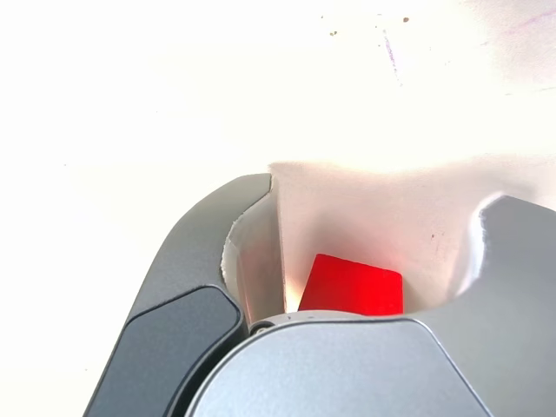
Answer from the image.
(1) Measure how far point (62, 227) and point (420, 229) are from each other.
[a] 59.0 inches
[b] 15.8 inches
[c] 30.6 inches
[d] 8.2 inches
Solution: d
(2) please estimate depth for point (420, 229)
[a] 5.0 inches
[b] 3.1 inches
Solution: a
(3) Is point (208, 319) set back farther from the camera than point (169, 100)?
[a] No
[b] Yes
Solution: a
